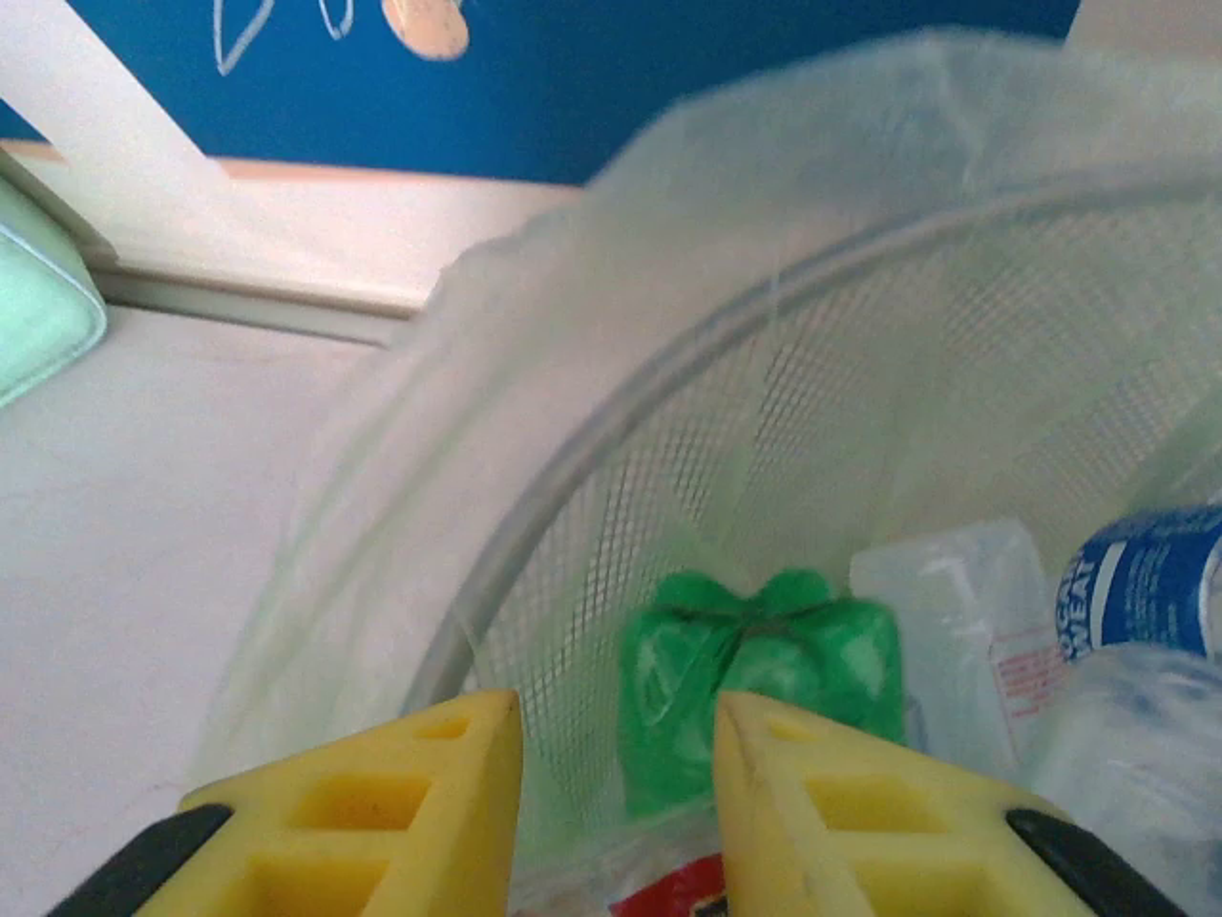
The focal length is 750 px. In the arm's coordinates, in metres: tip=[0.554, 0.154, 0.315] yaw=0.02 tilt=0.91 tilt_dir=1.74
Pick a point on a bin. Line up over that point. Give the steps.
Bin: at (575, 556)
Going straight down, the gripper lands at: (669, 754)
Offset right in the picture: about -0.009 m
Offset up in the picture: about 0.028 m
Picture right, in the arm's axes = (cos(yaw), sin(yaw)) = (cos(0.02), sin(0.02)) = (1.000, 0.020)
Picture up, in the arm's axes = (-sin(yaw), cos(yaw)) = (-0.020, 1.000)
Move = offset right * picture right + offset up * picture up = -0.009 * (1.000, 0.020) + 0.028 * (-0.020, 1.000) = (-0.010, 0.028) m
Target = tip + move = (0.554, 0.154) + (-0.010, 0.028) = (0.544, 0.182) m
Length of the move = sqrt((-0.010)^2 + 0.028^2) = 0.030 m
Lined up already (within 0.02 m)? 0.030 >= 0.02, so no
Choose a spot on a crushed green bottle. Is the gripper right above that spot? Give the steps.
Crushed green bottle: at (762, 661)
Going straight down, the gripper lands at: (669, 754)
Offset right in the picture: about 0.019 m
Offset up in the picture: about 0.018 m
Picture right, in the arm's axes = (cos(yaw), sin(yaw)) = (cos(0.02), sin(0.02)) = (1.000, 0.020)
Picture up, in the arm's axes = (-sin(yaw), cos(yaw)) = (-0.020, 1.000)
Move = offset right * picture right + offset up * picture up = 0.019 * (1.000, 0.020) + 0.018 * (-0.020, 1.000) = (0.019, 0.018) m
Target = tip + move = (0.554, 0.154) + (0.019, 0.018) = (0.573, 0.172) m
Length of the move = sqrt(0.019^2 + 0.018^2) = 0.026 m
Lined up (within 0.02 m)? 0.026 >= 0.02, so no
